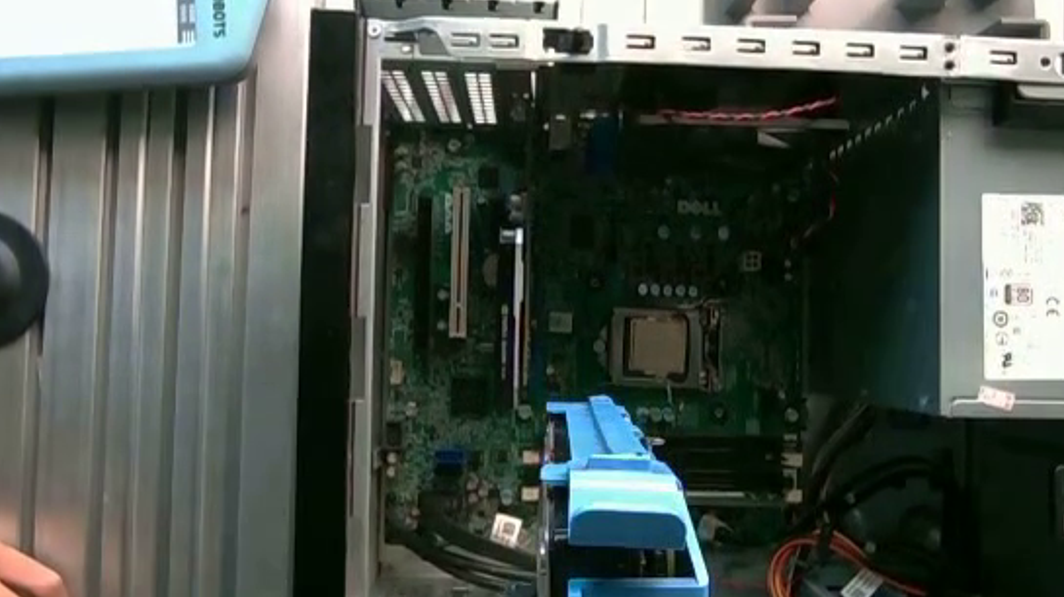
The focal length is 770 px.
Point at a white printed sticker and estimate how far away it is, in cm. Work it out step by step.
Location: (1033, 246)
Edge pixels: (1032, 196), (1032, 379)
Apparent size = 379 - 196 = 183 px
Physical size ≈ 7.7 cm
Distance from the camera = focal length * physical size / apparent size = 770 * 7.7 / 183 = 32.4 cm
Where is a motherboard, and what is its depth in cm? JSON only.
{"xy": [621, 264], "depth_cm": 45.3}
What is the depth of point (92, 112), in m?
0.460
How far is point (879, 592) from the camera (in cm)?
41.8
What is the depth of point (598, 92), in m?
0.349
